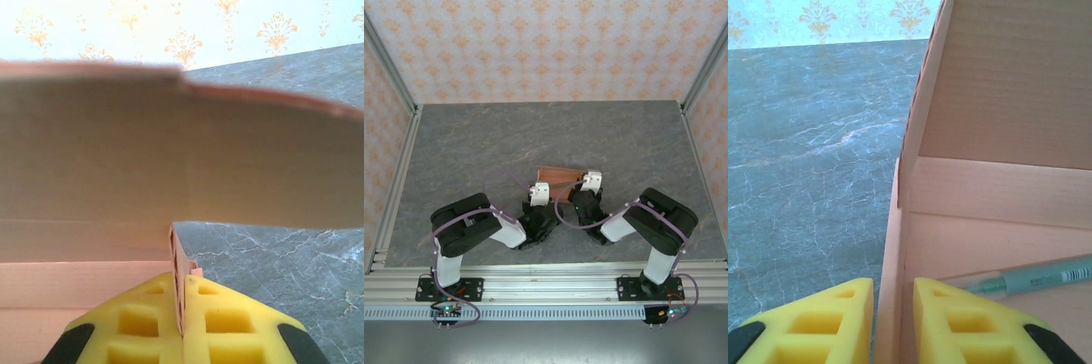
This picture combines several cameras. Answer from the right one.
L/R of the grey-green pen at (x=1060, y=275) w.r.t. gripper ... right
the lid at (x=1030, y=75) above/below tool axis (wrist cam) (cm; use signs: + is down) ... -6.0
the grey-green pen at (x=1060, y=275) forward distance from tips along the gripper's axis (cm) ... 4.2
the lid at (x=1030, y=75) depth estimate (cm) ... 10.8
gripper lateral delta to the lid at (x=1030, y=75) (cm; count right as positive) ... 4.9
